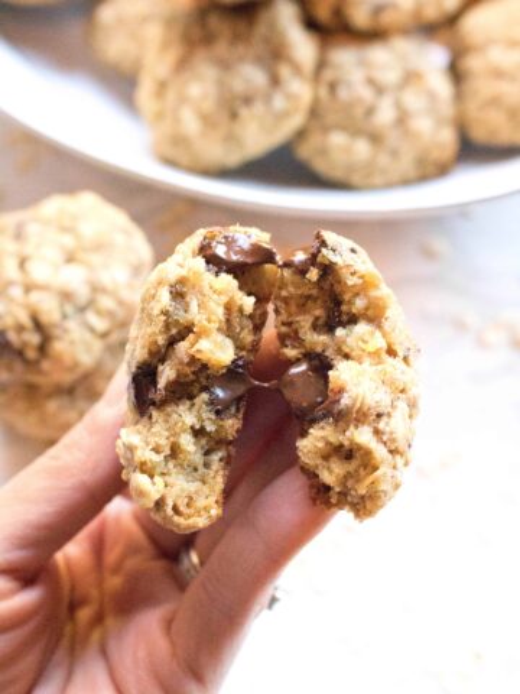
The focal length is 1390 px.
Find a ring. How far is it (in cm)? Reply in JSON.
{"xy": [195, 566], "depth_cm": 27.6}
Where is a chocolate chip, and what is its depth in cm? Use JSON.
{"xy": [236, 252], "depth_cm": 22.7}
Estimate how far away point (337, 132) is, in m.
0.317
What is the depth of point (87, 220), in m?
0.304
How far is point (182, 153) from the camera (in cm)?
32.0
